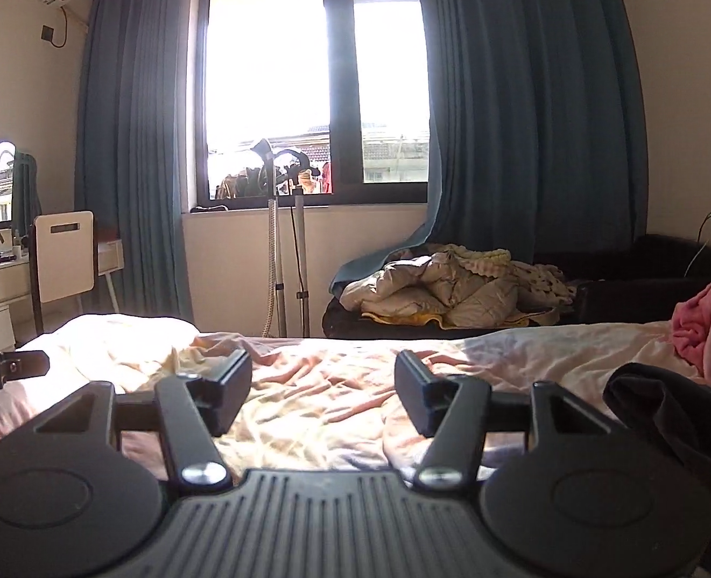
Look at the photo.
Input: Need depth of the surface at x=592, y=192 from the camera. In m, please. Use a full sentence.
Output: Looking through the camera, the surface at x=592, y=192 is about 1.70 m away.
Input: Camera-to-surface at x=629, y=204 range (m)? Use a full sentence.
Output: The surface at x=629, y=204 appears at a camera distance of 1.70 m.
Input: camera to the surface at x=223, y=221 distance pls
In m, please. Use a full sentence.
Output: The photo places the surface at x=223, y=221 at a depth of 1.94 m.
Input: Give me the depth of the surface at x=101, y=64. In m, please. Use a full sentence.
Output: The distance between the lens and the surface at x=101, y=64 is 1.72 m.
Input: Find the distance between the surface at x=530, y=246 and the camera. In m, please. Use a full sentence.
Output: The surface at x=530, y=246 has a depth from the camera of 1.74 m.
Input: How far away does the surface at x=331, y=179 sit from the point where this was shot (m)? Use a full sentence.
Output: The surface at x=331, y=179 lies at roughly 1.99 m from the camera.
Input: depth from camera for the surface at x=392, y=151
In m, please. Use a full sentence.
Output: The camera's distance to the surface at x=392, y=151 comes out to 1.95 m.
